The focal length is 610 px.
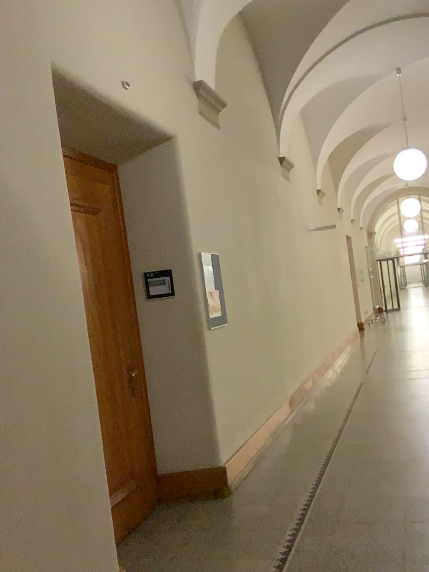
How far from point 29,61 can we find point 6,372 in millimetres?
1398

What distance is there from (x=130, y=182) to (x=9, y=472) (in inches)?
105

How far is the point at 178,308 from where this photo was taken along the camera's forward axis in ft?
14.8

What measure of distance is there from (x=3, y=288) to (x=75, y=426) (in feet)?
2.43

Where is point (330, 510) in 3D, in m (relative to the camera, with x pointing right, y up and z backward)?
(0.75, -1.44, -3.87)

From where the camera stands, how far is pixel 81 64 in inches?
129

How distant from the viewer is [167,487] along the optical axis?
449 cm

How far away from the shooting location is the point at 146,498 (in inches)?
171

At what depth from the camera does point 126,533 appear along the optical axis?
3877 mm

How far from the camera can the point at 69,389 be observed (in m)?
2.73

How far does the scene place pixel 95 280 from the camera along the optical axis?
412cm

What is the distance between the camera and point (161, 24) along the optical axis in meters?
4.51

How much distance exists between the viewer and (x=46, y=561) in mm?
2411

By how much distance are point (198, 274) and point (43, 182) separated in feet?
6.53

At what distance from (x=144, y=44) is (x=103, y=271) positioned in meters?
1.54

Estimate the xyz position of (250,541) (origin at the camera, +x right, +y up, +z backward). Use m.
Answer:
(0.21, -1.52, -3.58)

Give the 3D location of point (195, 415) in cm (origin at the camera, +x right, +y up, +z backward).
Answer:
(-14, -96, -451)

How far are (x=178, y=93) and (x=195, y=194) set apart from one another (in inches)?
30.3
